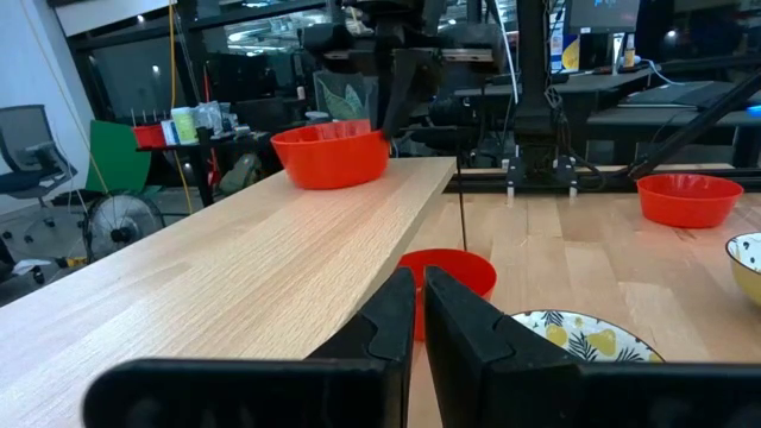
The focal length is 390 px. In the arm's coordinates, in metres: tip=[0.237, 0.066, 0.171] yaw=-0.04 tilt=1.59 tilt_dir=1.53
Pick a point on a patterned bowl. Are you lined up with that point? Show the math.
Patterned bowl: at (587, 337)
Going straight down, the gripper lands at: (427, 411)
Gap right in the image: about 0.134 m
Gap up in the image: about 0.150 m
Image right, in the arm's axes = (cos(yaw), sin(yaw)) = (cos(-0.04), sin(-0.04)) = (0.999, -0.040)
Image up, in the arm's axes = (-sin(yaw), cos(yaw)) = (0.040, 0.999)
Move = gap right * image right + gap up * image up = 0.134 * (0.999, -0.040) + 0.150 * (0.040, 0.999) = (0.140, 0.144) m
New position = tip + move = (0.237, 0.066) + (0.140, 0.144) = (0.377, 0.210) m
Distance to move = sqrt(0.140^2 + 0.144^2) = 0.201 m
Lined up (within 0.02 m)? 0.201 >= 0.02, so no
